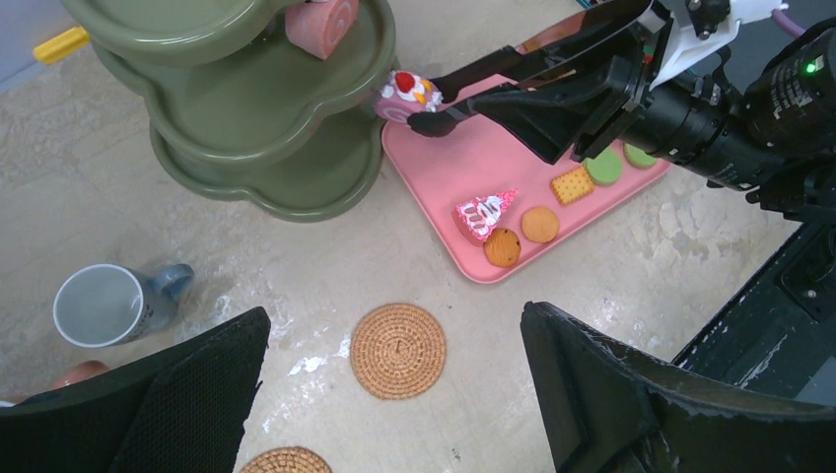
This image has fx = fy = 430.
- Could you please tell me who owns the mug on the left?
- I can't tell from the photo who owns the mug.
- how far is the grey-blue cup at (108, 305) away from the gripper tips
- 14.5 inches
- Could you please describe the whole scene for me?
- A black robotic gripper is holding a small roll-shaped cake decorated with red and white between a tiered green stand and a pink tray. The tray holds cookie-like and cake-like pieces, while a mug and round woven mats sit on the pale, stone-like surface. Dark gripper fingers also reach in from the bottom of the view.
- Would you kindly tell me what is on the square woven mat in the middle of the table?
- The woven mat is round, not square, and nothing is on it.
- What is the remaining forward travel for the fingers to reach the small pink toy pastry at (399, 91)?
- 10.4 inches
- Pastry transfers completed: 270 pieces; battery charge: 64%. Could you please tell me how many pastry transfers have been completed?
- 270 pieces.
